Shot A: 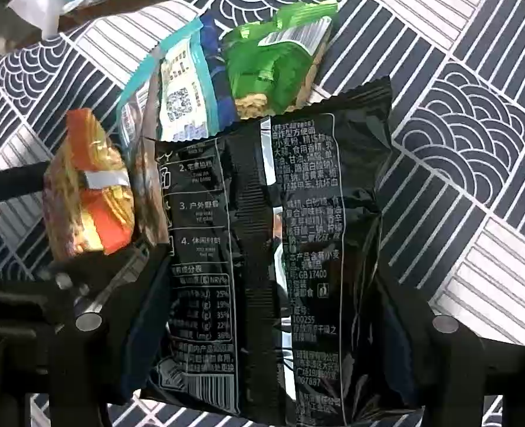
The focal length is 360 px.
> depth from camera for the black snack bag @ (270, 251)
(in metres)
0.101 m
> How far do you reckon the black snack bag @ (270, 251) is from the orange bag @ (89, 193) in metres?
0.098 m
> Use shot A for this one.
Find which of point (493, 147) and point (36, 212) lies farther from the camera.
point (36, 212)
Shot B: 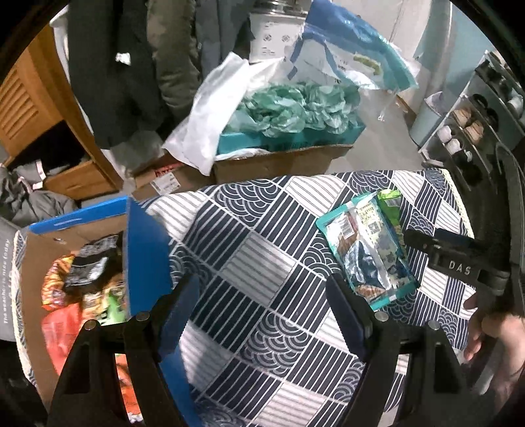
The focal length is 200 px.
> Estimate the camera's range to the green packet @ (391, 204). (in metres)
0.250 m
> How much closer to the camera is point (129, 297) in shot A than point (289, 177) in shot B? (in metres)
0.198 m
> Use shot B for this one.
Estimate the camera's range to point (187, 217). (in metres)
0.258 m
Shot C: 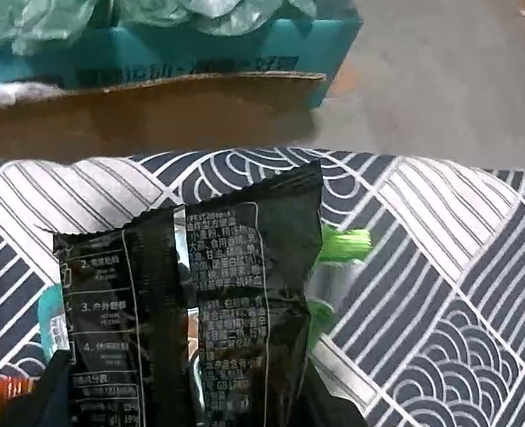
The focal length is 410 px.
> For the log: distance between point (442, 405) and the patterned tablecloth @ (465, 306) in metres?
0.055 m
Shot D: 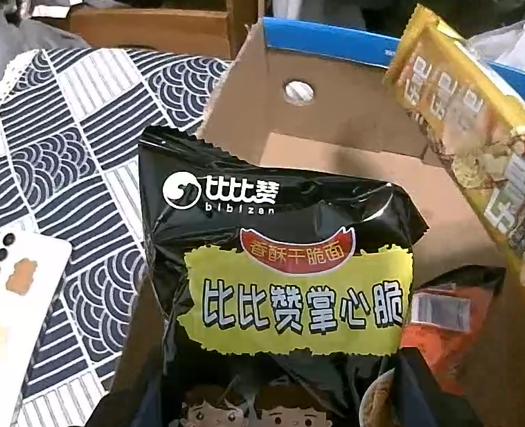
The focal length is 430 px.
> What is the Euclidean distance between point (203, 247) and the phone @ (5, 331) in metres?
0.243 m
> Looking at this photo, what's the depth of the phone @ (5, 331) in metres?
0.259 m
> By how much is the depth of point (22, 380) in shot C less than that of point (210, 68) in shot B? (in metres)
0.140 m
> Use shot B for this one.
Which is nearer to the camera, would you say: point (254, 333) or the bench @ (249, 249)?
point (254, 333)
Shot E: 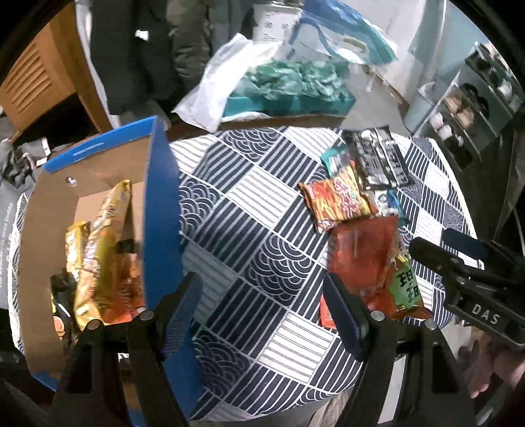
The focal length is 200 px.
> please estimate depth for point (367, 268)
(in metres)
0.204 m
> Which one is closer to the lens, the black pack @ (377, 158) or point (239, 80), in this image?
the black pack @ (377, 158)
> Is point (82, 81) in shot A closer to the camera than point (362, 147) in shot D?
yes
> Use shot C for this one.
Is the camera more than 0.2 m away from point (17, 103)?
yes
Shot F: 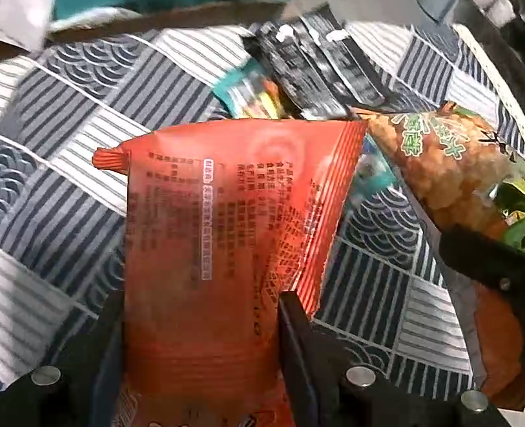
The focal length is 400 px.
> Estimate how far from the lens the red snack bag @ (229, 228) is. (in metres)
0.112 m
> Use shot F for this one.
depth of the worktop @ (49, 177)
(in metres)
0.247 m
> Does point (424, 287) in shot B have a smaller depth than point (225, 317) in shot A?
no
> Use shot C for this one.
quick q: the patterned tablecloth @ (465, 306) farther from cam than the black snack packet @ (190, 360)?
yes
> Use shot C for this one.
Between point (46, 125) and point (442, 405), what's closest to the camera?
point (442, 405)
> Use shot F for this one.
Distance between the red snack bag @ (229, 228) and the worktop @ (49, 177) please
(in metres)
0.196 m
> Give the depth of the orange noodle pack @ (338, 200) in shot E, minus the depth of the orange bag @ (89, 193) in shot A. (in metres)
0.084 m
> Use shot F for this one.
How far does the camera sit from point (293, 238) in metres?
0.120 m
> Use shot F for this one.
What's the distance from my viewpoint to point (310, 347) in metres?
0.095 m
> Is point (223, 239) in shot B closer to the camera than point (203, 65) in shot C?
yes
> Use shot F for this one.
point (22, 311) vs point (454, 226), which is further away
point (22, 311)
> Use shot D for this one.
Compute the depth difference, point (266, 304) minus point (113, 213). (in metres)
-0.213 m
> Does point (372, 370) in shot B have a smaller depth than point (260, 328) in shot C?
yes
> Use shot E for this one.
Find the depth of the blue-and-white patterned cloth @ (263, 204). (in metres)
0.266 m
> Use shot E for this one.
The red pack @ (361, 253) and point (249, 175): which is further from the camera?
point (249, 175)
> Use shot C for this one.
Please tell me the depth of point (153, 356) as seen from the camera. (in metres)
0.092 m
